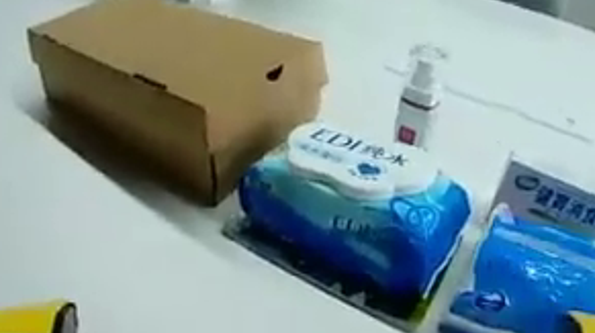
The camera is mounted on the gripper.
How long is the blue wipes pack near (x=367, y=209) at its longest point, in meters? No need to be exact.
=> 0.14m
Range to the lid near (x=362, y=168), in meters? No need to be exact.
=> 0.27m
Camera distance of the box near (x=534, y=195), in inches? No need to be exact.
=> 12in
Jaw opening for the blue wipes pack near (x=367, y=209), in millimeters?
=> 94mm
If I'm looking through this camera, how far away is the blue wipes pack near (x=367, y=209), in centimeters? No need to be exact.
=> 26cm
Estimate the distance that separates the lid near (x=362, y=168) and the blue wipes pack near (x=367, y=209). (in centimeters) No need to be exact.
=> 3cm
